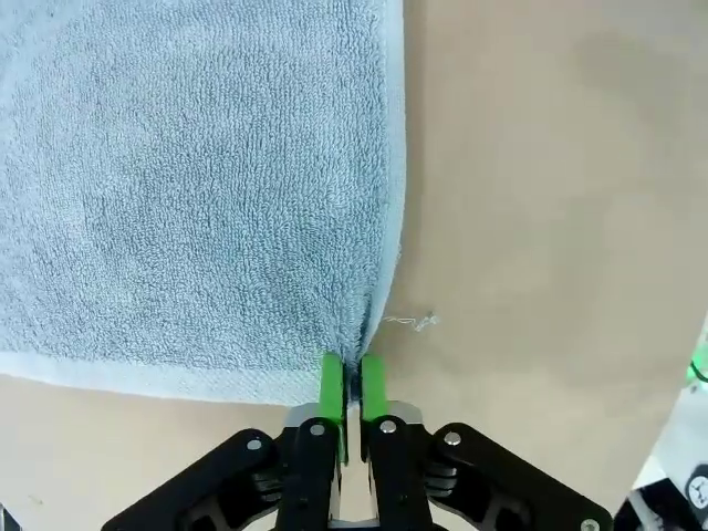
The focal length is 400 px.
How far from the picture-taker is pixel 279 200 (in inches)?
5.58

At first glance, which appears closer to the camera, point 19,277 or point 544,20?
point 544,20

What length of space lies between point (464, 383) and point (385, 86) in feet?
0.419

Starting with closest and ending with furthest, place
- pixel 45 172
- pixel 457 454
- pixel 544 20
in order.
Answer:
pixel 457 454, pixel 544 20, pixel 45 172

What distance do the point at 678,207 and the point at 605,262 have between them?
0.049 metres

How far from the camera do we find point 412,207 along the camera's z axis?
143 millimetres

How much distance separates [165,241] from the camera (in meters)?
0.147

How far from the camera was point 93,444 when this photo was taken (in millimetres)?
195

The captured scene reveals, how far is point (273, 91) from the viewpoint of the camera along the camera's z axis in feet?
0.417

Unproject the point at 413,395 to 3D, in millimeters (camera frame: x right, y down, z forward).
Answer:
(27, 55, 174)

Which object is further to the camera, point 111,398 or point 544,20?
point 111,398

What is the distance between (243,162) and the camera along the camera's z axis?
136 millimetres

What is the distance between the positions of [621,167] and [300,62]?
0.430 feet

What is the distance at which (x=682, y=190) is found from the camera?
0.446ft

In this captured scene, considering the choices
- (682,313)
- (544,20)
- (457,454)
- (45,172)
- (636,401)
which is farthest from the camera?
(636,401)

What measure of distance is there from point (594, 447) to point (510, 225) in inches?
6.10

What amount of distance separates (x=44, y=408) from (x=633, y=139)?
1.124 ft

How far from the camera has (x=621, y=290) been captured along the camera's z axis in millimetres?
154

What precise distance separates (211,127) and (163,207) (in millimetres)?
37

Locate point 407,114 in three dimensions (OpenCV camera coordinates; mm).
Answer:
(19, -55, 130)

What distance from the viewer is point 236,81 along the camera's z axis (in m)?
0.126

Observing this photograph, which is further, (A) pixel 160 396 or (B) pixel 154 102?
(A) pixel 160 396

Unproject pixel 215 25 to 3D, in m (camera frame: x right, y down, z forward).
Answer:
(-0.049, -0.087, 0.117)
